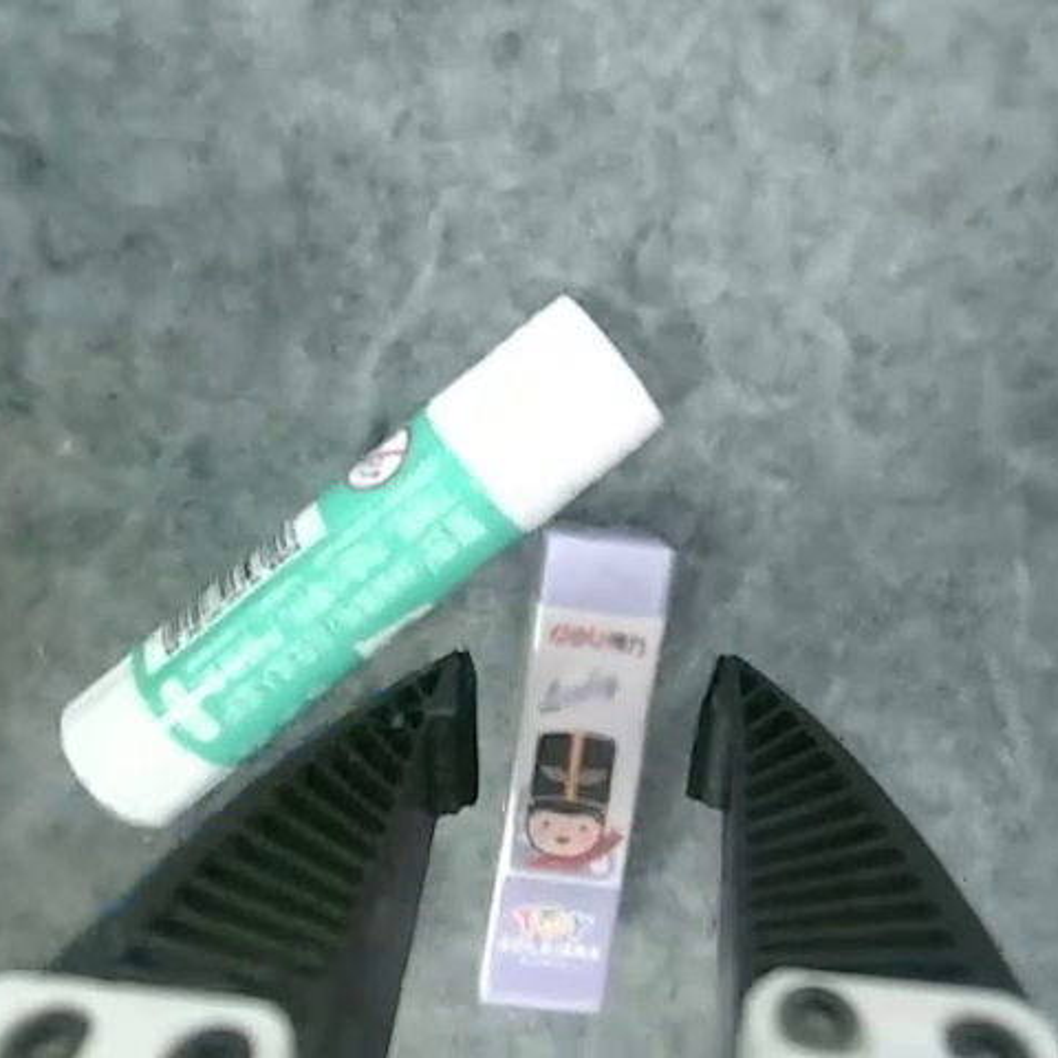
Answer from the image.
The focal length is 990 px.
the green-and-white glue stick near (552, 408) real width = 0.018 meters
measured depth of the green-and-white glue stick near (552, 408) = 0.116 meters
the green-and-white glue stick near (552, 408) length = 0.081 meters
